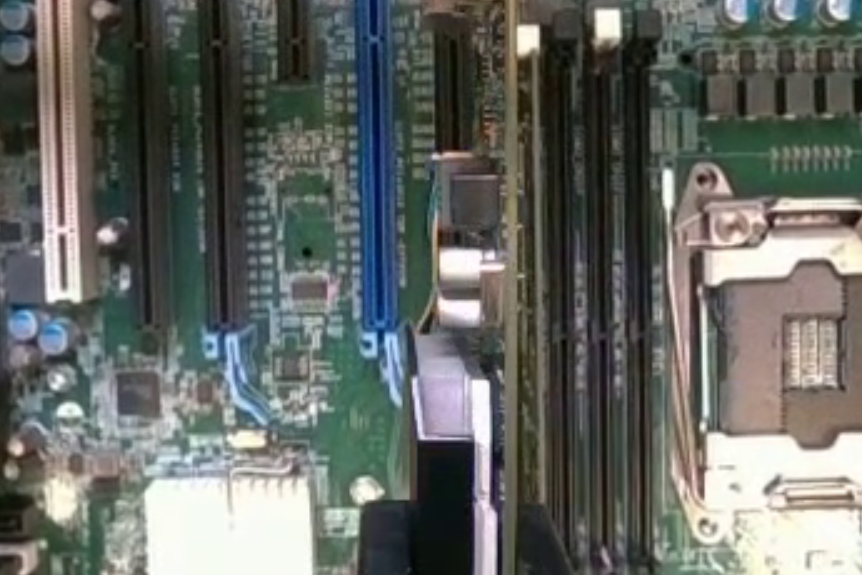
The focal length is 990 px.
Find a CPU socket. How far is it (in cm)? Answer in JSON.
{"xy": [815, 306], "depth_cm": 26.1}
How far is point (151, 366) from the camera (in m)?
0.268
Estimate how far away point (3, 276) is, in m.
0.262
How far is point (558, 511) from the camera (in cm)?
26.4
